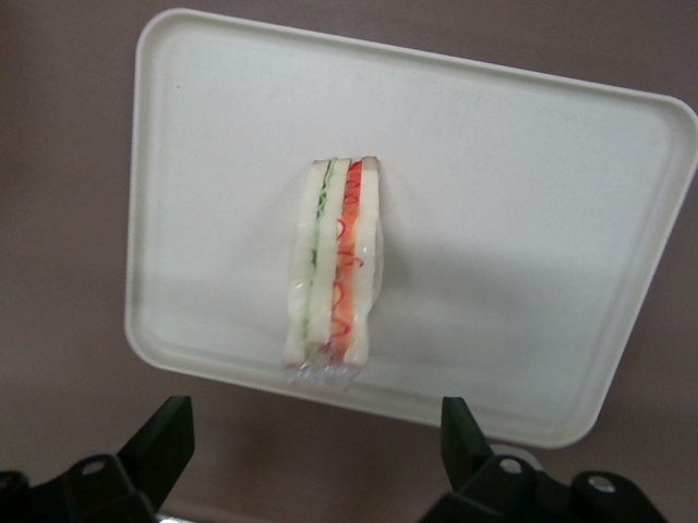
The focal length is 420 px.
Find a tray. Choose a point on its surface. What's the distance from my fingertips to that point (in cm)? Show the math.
Where the fingertips would meet: at (320, 402), depth ≈ 16.3 cm
Tray: at (522, 218), depth ≈ 30.1 cm
Ahead = object depth − fingertip depth = 30.1 − 16.3 = 13.8 cm
Right of the fingertips ≈ 13.4 cm
Down from the fingertips ≈ -8.7 cm
Total distance = √(ahead² + right² + down²) = √(13.8² + 13.4² + (-8.7)²) = 21.1 cm
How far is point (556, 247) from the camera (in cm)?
30.4
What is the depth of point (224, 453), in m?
0.378
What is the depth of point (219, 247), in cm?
32.7
